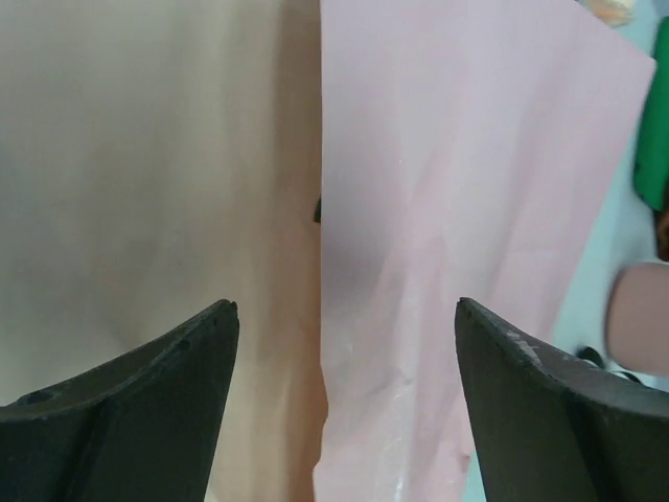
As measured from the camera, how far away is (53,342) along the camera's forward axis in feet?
0.464

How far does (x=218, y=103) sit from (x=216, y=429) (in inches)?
4.41

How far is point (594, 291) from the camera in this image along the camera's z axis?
0.438m

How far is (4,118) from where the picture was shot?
0.128m

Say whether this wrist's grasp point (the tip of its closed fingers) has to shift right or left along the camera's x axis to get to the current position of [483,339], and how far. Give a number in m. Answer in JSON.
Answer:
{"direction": "right", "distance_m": 0.034}

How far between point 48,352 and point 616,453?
0.150 meters

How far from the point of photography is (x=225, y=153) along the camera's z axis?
0.171m

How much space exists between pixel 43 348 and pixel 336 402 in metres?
0.123

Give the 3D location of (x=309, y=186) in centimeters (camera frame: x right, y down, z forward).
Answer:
(-1.0, -2.8, 19.7)

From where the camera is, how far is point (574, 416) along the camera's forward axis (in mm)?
68

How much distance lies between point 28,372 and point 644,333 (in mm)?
506

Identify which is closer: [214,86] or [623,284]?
[214,86]

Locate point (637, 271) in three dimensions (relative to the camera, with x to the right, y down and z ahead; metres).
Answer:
(0.325, 0.022, 0.469)

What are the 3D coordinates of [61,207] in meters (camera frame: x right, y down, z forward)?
(-0.083, -0.013, 0.139)

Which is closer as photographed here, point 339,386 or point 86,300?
point 86,300

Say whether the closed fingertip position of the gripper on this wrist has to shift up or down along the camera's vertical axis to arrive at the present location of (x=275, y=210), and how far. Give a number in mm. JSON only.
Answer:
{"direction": "up", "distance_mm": 36}

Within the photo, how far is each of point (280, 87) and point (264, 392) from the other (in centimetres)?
12.7

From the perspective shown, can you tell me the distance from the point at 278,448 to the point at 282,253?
87mm

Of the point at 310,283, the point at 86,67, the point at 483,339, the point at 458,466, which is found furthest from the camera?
the point at 458,466

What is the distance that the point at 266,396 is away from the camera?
19.5 centimetres

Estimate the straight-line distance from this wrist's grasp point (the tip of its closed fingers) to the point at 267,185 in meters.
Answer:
0.065

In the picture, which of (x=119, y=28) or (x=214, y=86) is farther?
(x=214, y=86)

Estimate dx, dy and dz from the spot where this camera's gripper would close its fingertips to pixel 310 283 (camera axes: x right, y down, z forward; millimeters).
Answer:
(-14, -4, 54)

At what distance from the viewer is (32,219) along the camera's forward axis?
0.442ft

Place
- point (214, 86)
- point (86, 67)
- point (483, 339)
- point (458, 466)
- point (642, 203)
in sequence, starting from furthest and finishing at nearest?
point (642, 203) > point (458, 466) > point (214, 86) > point (86, 67) > point (483, 339)

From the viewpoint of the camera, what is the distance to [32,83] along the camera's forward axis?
131 millimetres

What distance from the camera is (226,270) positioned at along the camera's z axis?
176mm
